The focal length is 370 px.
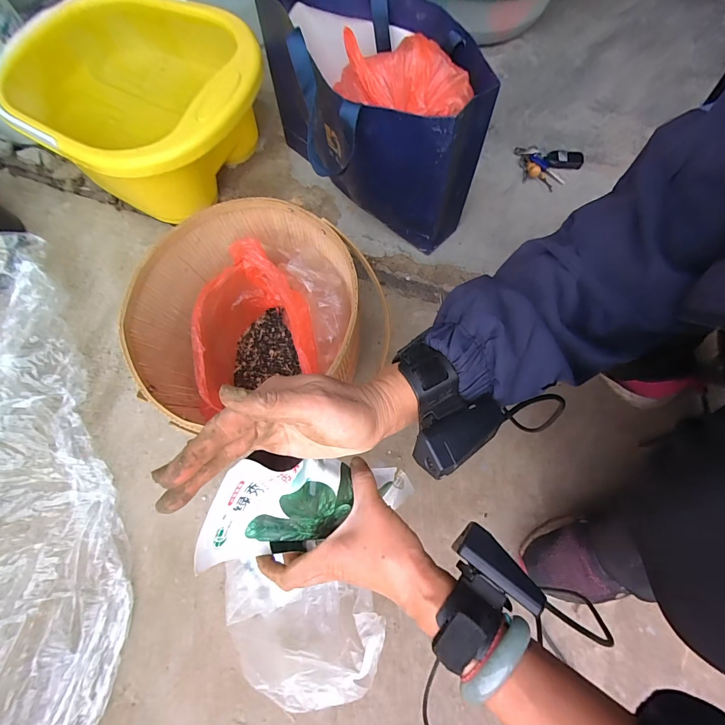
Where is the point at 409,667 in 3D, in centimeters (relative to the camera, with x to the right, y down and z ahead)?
(5.8, 37.7, 46.4)

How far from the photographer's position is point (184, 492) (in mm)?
223

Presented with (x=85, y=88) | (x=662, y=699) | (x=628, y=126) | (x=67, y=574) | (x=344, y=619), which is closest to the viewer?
(x=662, y=699)

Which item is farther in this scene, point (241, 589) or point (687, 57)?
point (687, 57)

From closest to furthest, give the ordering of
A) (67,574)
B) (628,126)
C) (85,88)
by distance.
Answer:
1. (67,574)
2. (85,88)
3. (628,126)

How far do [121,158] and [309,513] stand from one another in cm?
50.7

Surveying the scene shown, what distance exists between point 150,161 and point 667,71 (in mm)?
953

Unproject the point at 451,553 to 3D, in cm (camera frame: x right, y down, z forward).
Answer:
(11.9, 25.6, 50.1)

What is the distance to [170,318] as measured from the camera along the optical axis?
48.7 centimetres

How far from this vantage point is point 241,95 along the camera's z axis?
1.715 feet

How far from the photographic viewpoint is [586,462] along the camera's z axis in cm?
52.8

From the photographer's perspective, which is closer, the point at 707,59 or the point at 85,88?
the point at 85,88

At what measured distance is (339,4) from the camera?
499 millimetres

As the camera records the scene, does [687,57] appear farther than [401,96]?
Yes

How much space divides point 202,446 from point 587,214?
32.2cm

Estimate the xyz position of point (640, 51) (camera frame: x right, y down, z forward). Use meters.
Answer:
(0.553, -0.619, 0.741)

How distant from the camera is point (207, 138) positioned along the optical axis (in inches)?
19.81

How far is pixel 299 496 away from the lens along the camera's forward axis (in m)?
0.291

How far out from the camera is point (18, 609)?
1.559ft

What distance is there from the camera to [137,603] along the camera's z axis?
19.58 inches

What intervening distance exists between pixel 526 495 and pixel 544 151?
586 mm

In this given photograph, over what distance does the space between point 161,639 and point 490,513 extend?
466 mm

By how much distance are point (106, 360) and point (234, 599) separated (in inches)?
16.32
